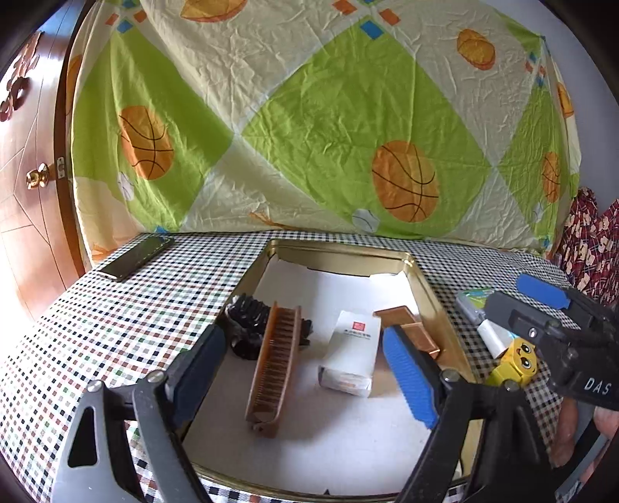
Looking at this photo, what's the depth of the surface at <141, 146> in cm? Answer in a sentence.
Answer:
It's 33.4 centimetres away.
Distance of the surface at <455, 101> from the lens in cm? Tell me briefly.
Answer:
Somewhere near 31.4 centimetres.
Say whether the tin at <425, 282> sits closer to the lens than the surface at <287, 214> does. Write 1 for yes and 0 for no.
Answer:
1
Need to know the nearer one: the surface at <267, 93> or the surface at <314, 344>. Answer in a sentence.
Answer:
The closer one is the surface at <314, 344>.
